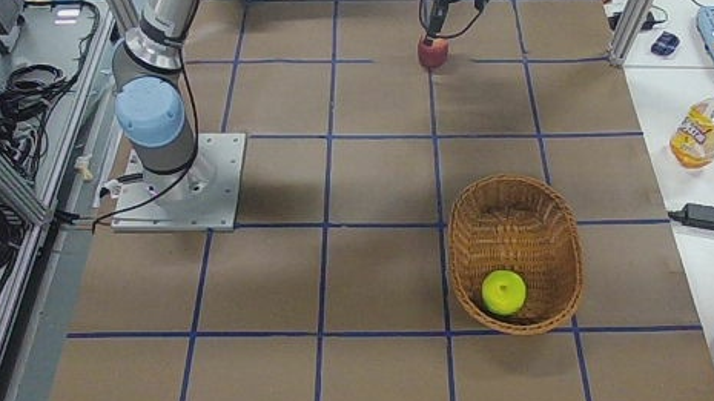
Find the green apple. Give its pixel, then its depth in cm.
(504, 292), 100.8 cm
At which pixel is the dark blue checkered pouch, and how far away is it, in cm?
(665, 43), 152.0 cm
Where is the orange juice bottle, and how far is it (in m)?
(707, 123), 1.264 m
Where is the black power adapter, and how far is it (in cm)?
(710, 217), 125.4 cm
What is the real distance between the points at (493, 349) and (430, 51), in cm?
74.4
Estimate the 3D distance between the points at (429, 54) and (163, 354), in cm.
91.0
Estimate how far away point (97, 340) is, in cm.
105.7
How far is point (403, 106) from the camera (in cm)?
134.6
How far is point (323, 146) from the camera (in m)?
1.28
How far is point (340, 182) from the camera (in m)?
1.24
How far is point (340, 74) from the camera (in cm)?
139.7
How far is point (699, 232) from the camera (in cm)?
125.6
